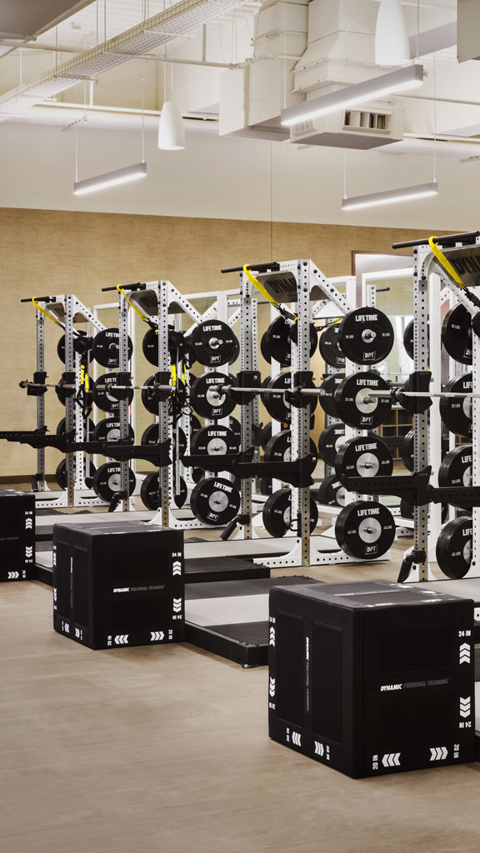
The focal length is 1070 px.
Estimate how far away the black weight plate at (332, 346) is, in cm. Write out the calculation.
Endpoints: (330, 324), (336, 369)
Real size ≈ 38.7 cm
Size in pixels = √((336 − 330)² + (369 − 324)²) = 45 px
Depth = focal length × real size / size in pixels = 1070 × 38.7 / 45 = 920.2 cm
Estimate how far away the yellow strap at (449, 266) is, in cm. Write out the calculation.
Endpoints: (429, 237), (463, 289)
Real size ≈ 37.5 cm
Size in pixels = √((463 − 429)² + (289 − 237)²) = 62 px
Depth = focal length × real size / size in pixels = 1070 × 37.5 / 62 = 647.2 cm
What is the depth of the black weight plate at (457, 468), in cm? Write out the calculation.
Endpoints: (457, 446), (457, 487)
Real size ≈ 27.1 cm
Size in pixels = 487 − 446 = 41 px
Depth = focal length × real size / size in pixels = 1070 × 27.1 / 41 = 707.2 cm
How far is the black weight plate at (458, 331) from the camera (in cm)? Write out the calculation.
Endpoints: (460, 304), (460, 364)
Real size ≈ 37.7 cm
Size in pixels = 364 − 304 = 60 px
Depth = focal length × real size / size in pixels = 1070 × 37.7 / 60 = 672.3 cm
